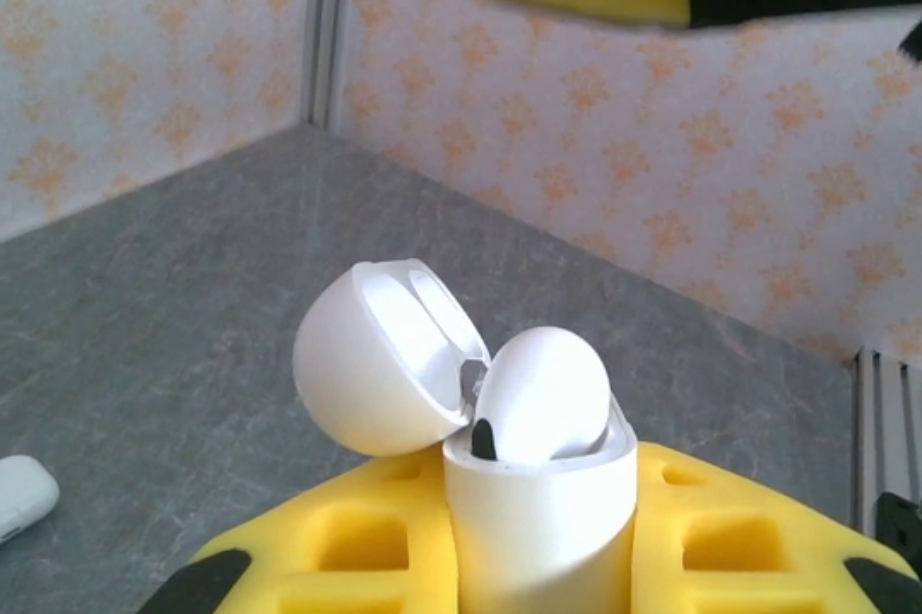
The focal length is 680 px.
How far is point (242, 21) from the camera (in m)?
0.727
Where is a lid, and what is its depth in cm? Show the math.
Position in the image: (385, 341)
Endpoints: (334, 283), (439, 441)
Size in the image = √((439 - 334)² + (441 - 283)²) = 190 px
Physical size ≈ 2.0 cm
Distance = focal length · physical size / size in the image = 680 · 2.0 / 190 = 7.2 cm
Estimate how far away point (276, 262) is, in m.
0.615
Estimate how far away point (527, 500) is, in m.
0.064
